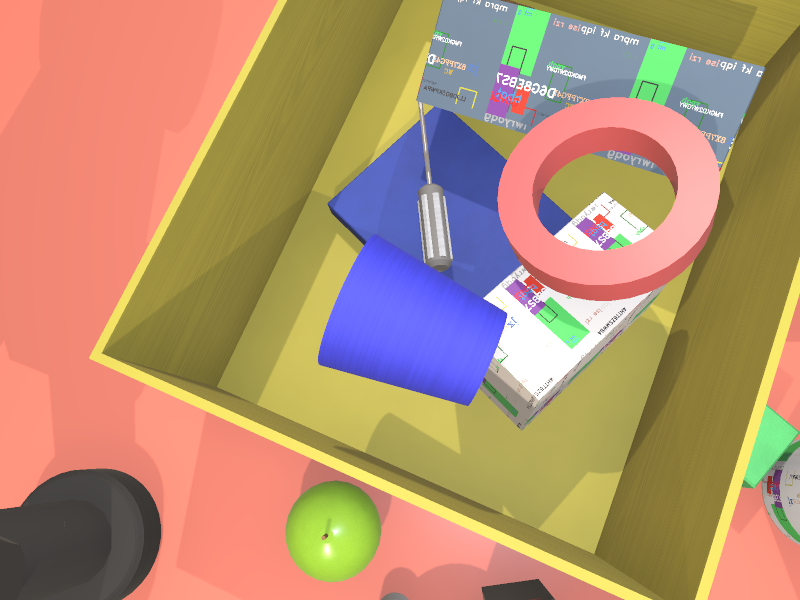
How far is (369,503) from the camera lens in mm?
413

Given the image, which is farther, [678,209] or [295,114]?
[295,114]

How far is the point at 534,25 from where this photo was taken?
0.393 m

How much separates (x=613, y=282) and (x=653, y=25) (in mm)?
287

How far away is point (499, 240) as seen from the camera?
18.22 inches

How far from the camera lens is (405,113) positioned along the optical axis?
0.514m

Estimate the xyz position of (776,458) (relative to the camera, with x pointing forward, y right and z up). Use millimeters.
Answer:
(396, 235, -99)

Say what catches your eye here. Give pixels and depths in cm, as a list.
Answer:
- box (574, 66): 39.1 cm
- cup (410, 326): 29.9 cm

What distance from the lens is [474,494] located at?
1.454 ft

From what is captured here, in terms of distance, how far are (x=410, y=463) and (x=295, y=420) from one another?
0.089 m

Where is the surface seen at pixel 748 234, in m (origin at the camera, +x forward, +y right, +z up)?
(0.381, 0.209, 0.039)

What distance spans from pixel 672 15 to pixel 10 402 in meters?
0.582

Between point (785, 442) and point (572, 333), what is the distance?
168 mm

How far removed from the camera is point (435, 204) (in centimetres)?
45.0

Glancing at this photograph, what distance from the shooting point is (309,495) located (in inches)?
16.08

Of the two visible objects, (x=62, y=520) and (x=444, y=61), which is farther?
(x=444, y=61)

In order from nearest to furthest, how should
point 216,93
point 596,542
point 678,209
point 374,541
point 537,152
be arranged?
point 678,209 < point 537,152 < point 374,541 < point 596,542 < point 216,93

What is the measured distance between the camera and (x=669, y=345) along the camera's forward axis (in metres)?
0.449
